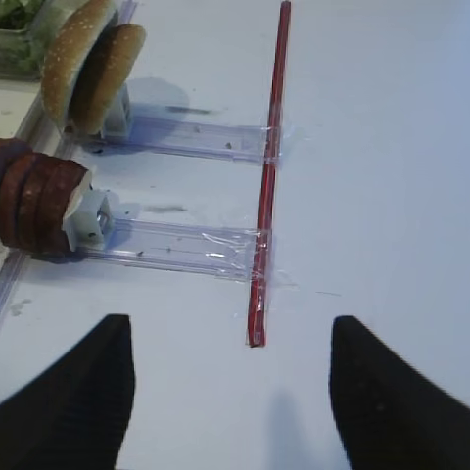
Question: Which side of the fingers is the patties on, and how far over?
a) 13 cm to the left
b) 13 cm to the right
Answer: a

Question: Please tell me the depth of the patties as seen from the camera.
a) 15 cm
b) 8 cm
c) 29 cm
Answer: c

